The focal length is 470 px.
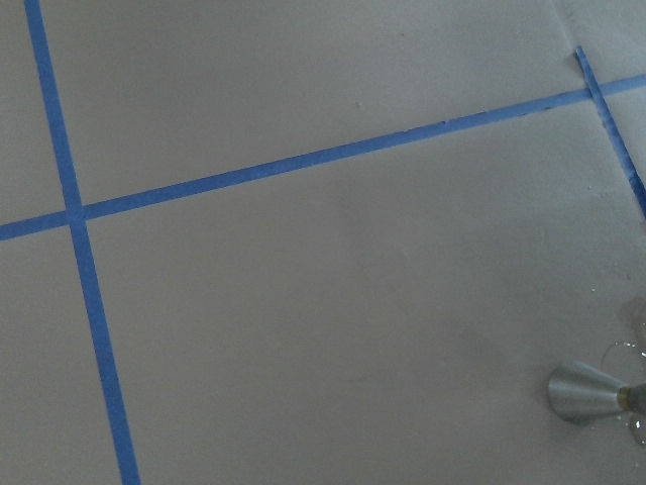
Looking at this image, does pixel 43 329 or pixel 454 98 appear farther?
pixel 454 98

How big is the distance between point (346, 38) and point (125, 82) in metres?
0.165

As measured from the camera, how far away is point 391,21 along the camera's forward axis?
0.368 metres

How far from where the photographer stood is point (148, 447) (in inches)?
11.10

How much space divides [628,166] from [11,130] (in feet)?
1.481

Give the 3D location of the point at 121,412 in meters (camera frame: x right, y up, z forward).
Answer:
(-0.122, -0.101, 0.284)

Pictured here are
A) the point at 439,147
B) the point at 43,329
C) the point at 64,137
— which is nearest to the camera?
the point at 43,329

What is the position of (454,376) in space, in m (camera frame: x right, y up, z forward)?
(0.088, -0.088, 0.315)

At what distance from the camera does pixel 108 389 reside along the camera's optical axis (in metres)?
0.285

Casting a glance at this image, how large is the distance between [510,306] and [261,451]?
19.4 centimetres

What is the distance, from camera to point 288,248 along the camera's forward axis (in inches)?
12.55

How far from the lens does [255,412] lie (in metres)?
0.294

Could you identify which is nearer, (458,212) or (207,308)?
(207,308)

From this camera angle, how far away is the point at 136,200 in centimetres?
31.1

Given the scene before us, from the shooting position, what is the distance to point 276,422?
0.295m

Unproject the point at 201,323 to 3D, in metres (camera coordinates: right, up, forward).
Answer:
(-0.078, -0.050, 0.301)

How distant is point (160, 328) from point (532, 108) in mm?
319

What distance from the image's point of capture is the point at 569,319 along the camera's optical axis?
335 mm

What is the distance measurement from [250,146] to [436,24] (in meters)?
0.181

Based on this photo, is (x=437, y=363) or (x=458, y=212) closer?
(x=437, y=363)

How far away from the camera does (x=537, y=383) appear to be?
32.2cm

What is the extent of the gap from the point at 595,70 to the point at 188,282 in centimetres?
36.2

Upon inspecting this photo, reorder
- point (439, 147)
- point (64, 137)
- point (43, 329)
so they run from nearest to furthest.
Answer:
point (43, 329) < point (64, 137) < point (439, 147)
